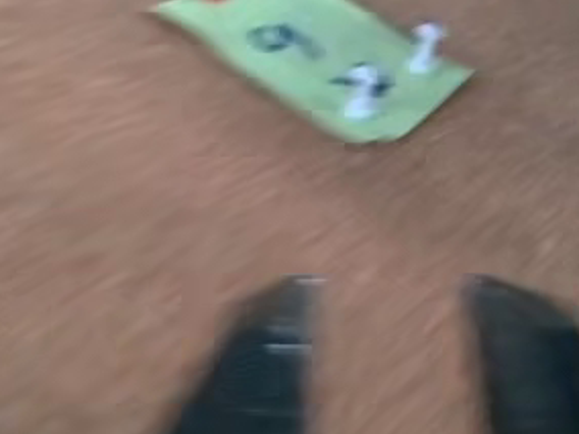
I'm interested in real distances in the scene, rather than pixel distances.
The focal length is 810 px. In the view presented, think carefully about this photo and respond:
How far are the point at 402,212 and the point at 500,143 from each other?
43 millimetres

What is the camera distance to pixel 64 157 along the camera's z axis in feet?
0.596

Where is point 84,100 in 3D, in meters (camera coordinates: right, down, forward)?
(-0.049, -0.028, 0.196)

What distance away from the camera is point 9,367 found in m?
0.145

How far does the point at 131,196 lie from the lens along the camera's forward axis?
17.7cm

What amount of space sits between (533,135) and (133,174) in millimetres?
110

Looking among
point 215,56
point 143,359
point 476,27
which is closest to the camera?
point 143,359

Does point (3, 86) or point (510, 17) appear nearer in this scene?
point (3, 86)

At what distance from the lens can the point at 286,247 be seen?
0.578 ft

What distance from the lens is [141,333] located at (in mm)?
155

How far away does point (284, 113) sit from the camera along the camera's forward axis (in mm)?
207

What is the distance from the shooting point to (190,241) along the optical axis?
0.172m

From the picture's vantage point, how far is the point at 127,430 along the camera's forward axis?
141 millimetres

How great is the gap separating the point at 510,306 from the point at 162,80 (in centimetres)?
13.8

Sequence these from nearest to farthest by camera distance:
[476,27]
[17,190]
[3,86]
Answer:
[17,190] → [3,86] → [476,27]

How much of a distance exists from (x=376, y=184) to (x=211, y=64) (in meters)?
0.056

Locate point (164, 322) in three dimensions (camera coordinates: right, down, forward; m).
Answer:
(-0.024, 0.021, 0.157)

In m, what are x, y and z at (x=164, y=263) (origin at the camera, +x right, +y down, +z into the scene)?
(-0.026, 0.010, 0.167)

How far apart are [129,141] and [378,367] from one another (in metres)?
0.078

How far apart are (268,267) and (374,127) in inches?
2.23

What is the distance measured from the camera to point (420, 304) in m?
0.173

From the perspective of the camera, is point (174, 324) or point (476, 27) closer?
point (174, 324)

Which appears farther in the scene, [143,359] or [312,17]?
[312,17]
